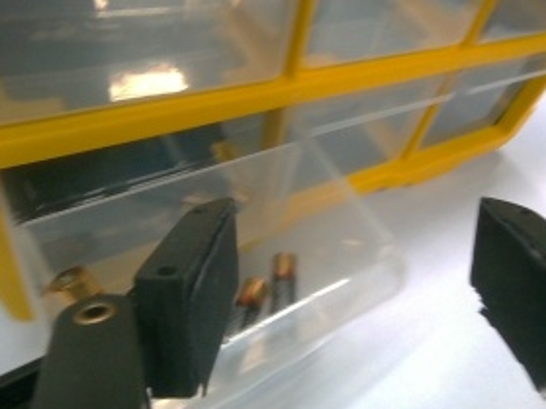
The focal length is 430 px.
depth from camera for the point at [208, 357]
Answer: Somewhere near 8.1 cm.
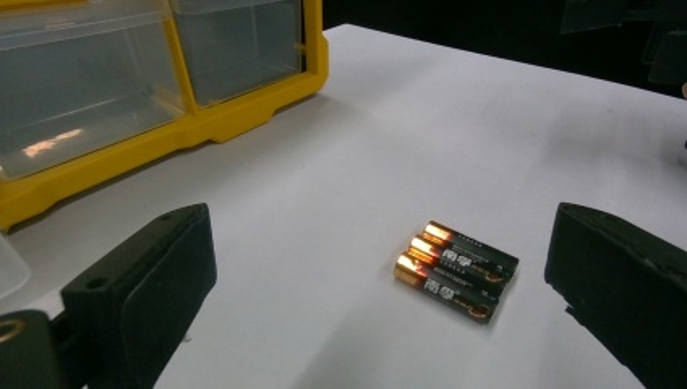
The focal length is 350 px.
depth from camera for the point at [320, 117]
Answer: Somewhere near 31.3 cm.
